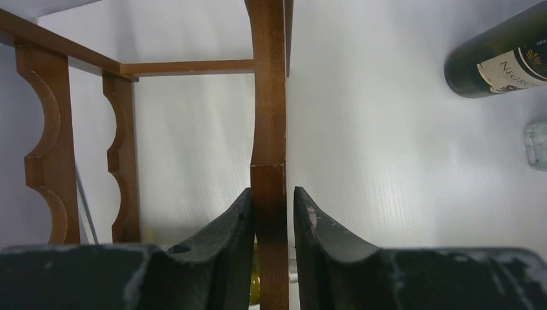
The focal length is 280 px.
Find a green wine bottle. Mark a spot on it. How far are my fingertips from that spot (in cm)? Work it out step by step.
Where the fingertips would meet: at (274, 190), depth ~ 14.9 cm
Green wine bottle: at (496, 64), depth ~ 27.2 cm
Ahead = object depth - fingertip depth = 27.2 - 14.9 = 12.3 cm
Right of the fingertips ~ 21.7 cm
Down from the fingertips ~ -10.8 cm
Straight-line distance = sqrt(ahead**2 + right**2 + down**2) = sqrt(12.3**2 + 21.7**2 + (-10.8)**2) = 27.2 cm
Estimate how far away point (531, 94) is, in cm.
36.1
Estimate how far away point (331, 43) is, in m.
0.366
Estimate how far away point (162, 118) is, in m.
0.380
